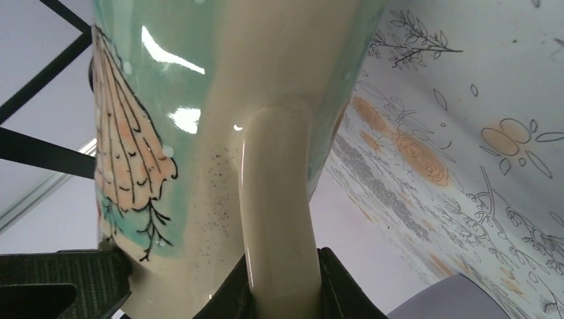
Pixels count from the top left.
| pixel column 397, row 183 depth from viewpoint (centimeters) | 23.0 |
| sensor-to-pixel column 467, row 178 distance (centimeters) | 13.2 |
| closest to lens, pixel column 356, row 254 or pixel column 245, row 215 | pixel column 245, row 215 |
